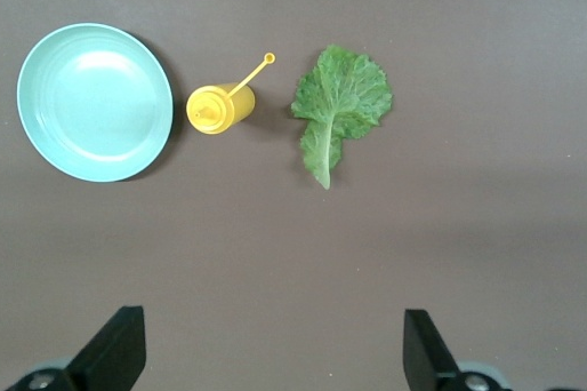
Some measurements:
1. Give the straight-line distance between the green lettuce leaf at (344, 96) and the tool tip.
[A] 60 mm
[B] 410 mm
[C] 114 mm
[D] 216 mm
[B]
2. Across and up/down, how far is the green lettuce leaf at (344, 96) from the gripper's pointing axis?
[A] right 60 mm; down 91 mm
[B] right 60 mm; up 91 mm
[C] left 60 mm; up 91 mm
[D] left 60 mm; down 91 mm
[B]
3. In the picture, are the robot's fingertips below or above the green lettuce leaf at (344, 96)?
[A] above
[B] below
[B]
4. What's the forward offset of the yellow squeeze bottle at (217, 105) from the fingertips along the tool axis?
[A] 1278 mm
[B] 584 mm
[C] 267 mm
[C]
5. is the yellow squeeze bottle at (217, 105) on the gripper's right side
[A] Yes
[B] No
[B]
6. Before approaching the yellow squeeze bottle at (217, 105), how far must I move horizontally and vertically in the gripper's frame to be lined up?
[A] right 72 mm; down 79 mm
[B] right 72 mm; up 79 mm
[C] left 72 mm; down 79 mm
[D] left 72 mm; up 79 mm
[D]
